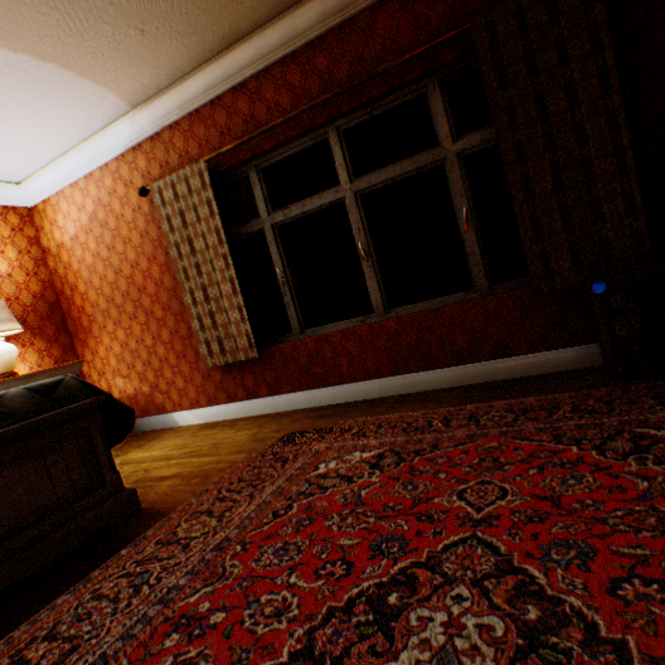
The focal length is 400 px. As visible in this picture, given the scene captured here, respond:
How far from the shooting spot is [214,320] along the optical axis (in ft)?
13.3

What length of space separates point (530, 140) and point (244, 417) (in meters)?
3.49

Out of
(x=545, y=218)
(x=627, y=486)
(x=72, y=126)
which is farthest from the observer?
(x=72, y=126)

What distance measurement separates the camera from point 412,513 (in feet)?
5.34

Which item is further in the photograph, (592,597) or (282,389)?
(282,389)

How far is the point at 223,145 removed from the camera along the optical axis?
12.3 ft

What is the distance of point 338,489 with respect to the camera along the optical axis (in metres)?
2.04

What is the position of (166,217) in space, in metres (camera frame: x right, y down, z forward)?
(-1.62, -1.14, 4.06)

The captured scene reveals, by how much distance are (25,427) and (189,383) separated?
7.87 ft

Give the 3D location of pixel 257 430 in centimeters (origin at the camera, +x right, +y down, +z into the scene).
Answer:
(-65, 86, 361)

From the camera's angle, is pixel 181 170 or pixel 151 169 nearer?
pixel 181 170

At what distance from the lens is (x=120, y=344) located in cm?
489

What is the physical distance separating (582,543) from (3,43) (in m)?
4.31

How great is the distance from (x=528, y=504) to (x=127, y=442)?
14.3 ft

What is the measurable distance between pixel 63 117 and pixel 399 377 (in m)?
3.90

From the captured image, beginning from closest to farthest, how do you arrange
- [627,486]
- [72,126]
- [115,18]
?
[627,486]
[115,18]
[72,126]

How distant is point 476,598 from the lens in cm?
111

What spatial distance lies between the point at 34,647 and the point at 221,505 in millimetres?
876

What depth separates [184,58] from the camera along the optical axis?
3409mm

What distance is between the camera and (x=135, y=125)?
13.3 feet

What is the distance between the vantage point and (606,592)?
100 cm

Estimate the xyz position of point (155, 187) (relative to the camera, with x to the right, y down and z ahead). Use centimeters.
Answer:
(-173, -143, 404)
